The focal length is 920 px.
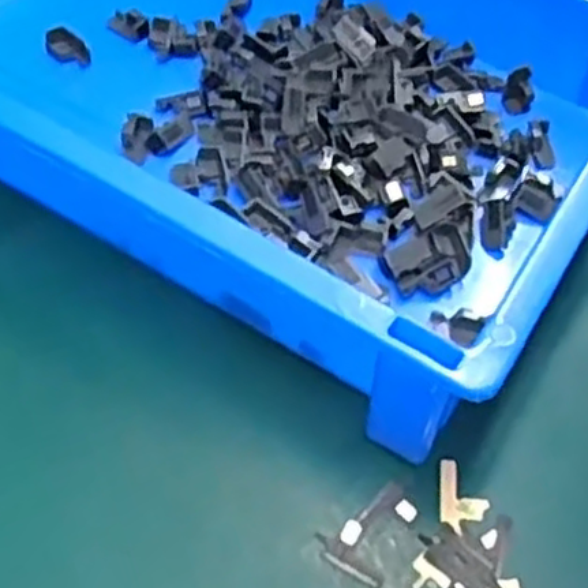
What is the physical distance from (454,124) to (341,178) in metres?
0.061

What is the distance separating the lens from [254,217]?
1.196ft

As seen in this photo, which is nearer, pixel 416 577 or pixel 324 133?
pixel 416 577

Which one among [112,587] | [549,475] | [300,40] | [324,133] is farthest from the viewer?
[300,40]

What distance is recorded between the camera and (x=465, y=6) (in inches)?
16.71

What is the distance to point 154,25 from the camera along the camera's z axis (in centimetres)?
42.2

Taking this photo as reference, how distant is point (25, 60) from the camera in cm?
41.5

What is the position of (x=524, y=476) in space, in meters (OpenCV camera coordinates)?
(0.083, 0.065, 0.332)

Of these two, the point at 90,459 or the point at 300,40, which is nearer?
the point at 90,459

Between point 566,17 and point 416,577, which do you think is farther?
point 566,17

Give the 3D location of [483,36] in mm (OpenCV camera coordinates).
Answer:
(91, -124, 426)

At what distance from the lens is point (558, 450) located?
0.339 m

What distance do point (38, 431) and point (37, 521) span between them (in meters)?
0.030

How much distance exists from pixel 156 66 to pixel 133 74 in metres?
0.011

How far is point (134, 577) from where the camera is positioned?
302 mm

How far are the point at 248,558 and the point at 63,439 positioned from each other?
0.074m

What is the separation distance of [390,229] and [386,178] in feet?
0.072

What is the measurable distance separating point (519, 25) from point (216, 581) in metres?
0.272

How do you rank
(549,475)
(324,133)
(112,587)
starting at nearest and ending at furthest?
(112,587) < (549,475) < (324,133)

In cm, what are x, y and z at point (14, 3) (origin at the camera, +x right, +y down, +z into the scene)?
(-13.4, -14.0, 44.2)

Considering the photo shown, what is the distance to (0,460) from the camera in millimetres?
321

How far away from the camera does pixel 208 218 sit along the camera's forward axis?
30.3 cm

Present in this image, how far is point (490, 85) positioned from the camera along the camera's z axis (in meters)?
0.416
